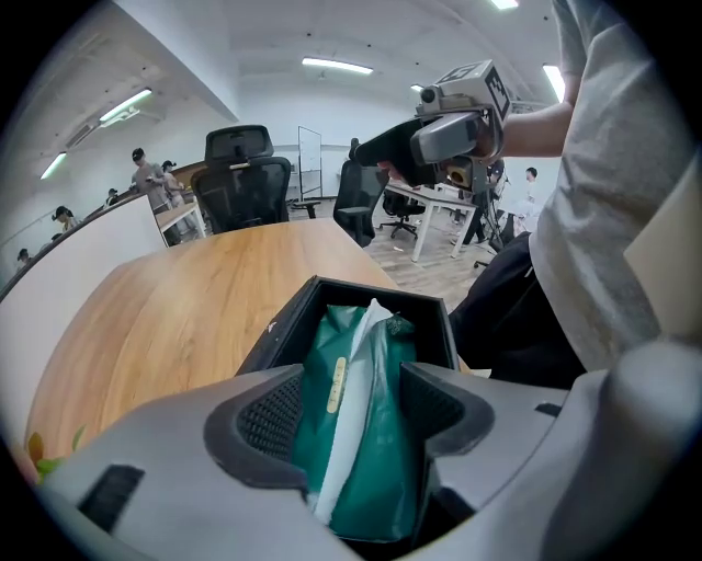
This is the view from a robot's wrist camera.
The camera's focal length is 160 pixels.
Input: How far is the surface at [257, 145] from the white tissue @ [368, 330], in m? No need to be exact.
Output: approx 1.0 m
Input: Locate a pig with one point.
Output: I can't tell, because I don't see any pig.
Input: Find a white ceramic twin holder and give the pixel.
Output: I can't answer that: there isn't a white ceramic twin holder in the photo.
